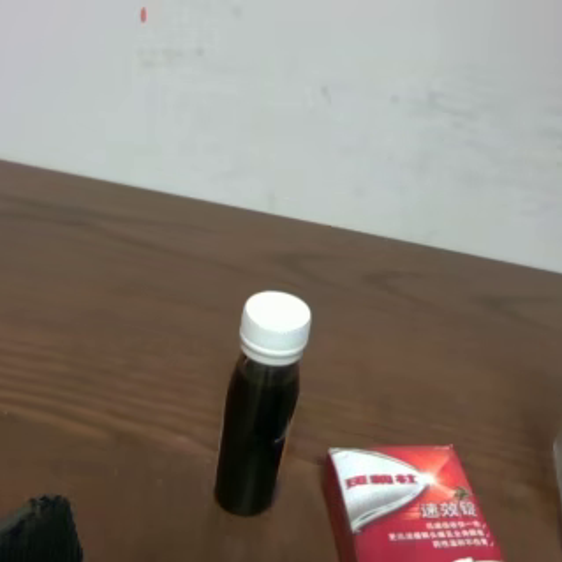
Question: Measure the width of the bottle at (x=263, y=395) from the image. I need it in mm. Tell me briefly.
Answer: The breadth of the bottle at (x=263, y=395) is about 29 millimeters.

Question: depth from camera for the bottle at (x=263, y=395)
I need it in mm. Tell me briefly.
Answer: In camera coordinates, the bottle at (x=263, y=395) has a depth of 250 millimeters.

